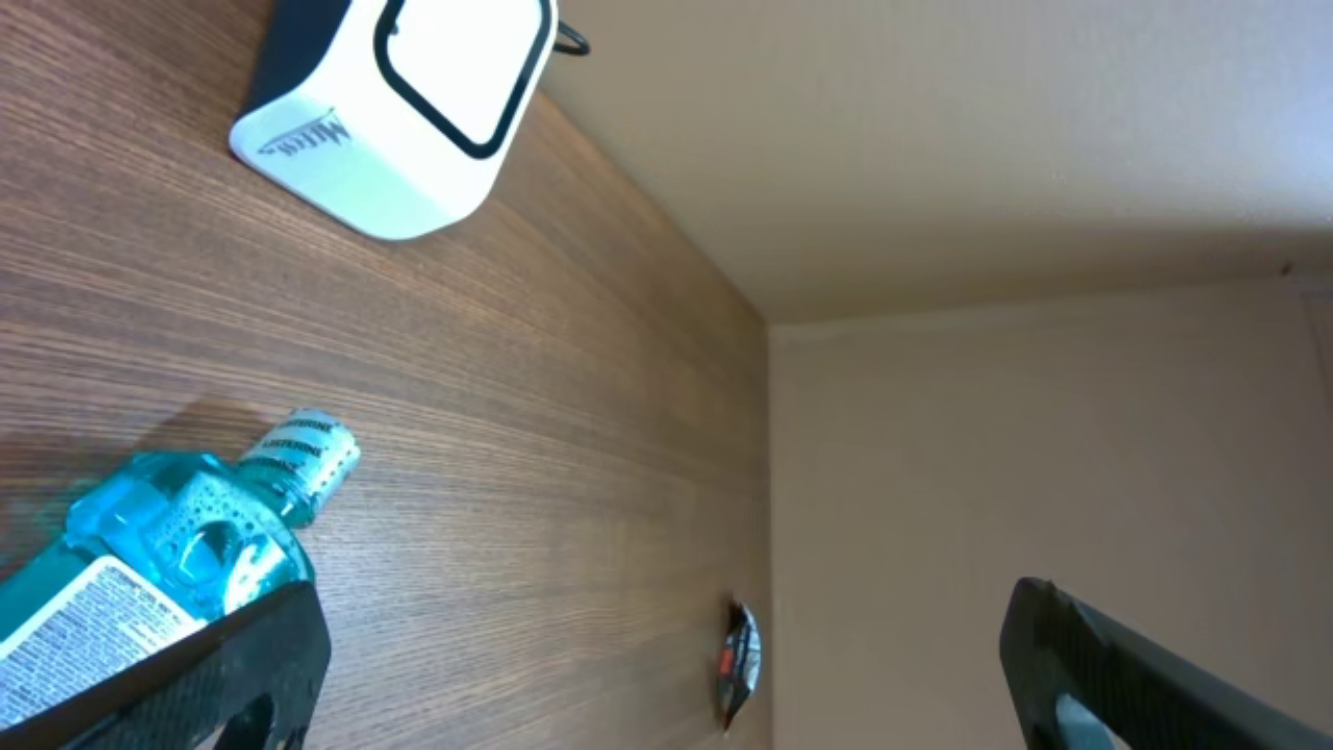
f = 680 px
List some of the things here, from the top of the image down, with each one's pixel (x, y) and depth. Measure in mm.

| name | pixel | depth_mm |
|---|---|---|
| white speaker | [394, 119] | 245 |
| blue plastic bottle | [215, 536] | 201 |
| small snack packet | [742, 657] | 734 |

